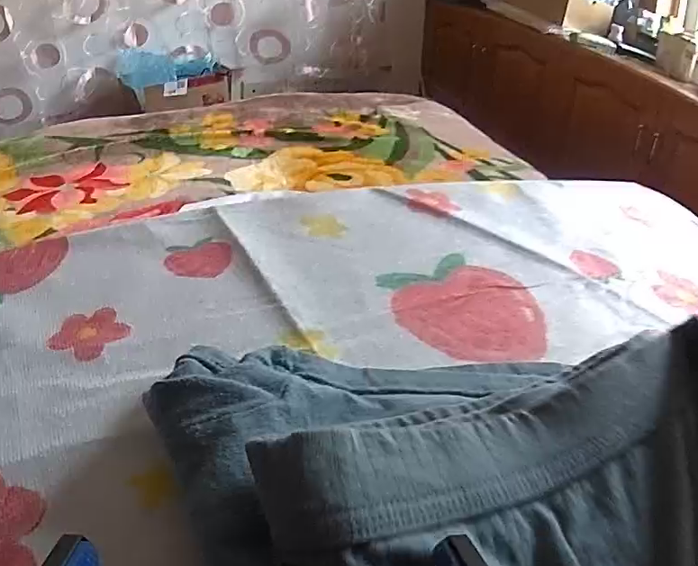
What's nearer the camera in this picture, the strawberry-print bed sheet seen at (113,435) or the flowered blanket seen at (187,165)? the strawberry-print bed sheet
distance from camera to the point at (5,480) in centimeters? Round it. around 15 cm
Is the point at (312,3) further away from the camera than the point at (22,88)? yes
Of the point at (112,356) and the point at (4,103), which one is farther from the camera? the point at (4,103)
Find the distance between the point at (359,341) and the camera. (Unit: centimeters) Round it. around 23 cm
Range to the point at (425,490) in centimeters? Round it. around 13 cm
Measure the straight-line distance from the strawberry-print bed sheet seen at (113,435) to the flowered blanket seen at (187,165). (Unit: centimeters) Round it. around 89 cm
how far is the point at (425,490) from the point at (4,103) in real life
(Unit: centimeters) Round it. around 196 cm
